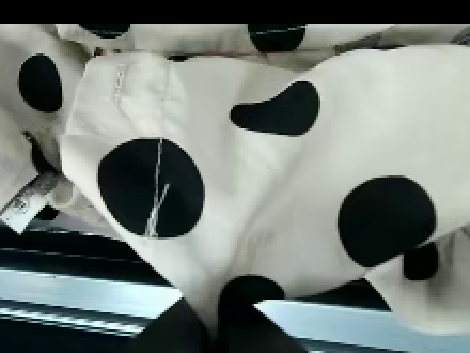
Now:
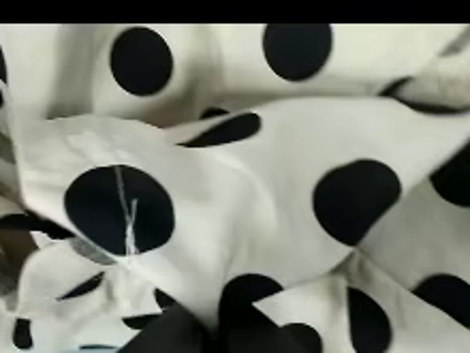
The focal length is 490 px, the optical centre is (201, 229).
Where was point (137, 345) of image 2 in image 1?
on the gripper
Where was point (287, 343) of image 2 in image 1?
on the gripper
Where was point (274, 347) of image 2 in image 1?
on the gripper
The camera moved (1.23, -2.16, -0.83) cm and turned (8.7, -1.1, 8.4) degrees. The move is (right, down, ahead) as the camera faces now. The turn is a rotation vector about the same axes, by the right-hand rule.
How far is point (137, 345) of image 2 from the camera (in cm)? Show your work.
Same point in image 1: it moves with the camera, so can't triangulate
Depth by eye ≈ 13.8 cm
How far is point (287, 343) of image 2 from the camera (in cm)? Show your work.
Same point in image 1: it moves with the camera, so can't triangulate
Depth by eye ≈ 14.1 cm
